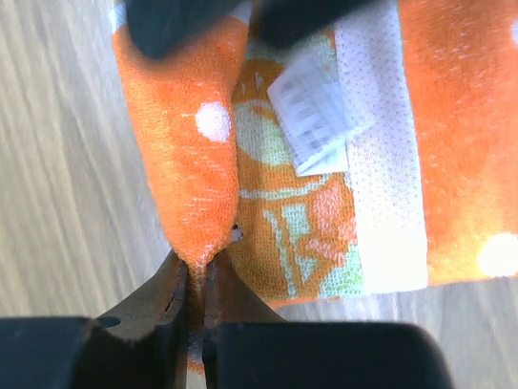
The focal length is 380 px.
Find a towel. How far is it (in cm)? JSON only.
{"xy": [421, 212], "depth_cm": 13.2}
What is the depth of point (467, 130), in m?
0.127
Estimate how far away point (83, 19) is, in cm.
15.1
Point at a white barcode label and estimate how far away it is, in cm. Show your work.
Position in the image: (304, 96)
Opposite edges: (293, 61), (333, 171)
Apparent span = sqrt((333 - 293)^2 + (171 - 61)^2) = 117 px
Physical span ≈ 4.0 cm
Distance from the camera = focal length * physical span / apparent span = 380 * 4.0 / 117 = 13.0 cm
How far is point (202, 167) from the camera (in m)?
0.116
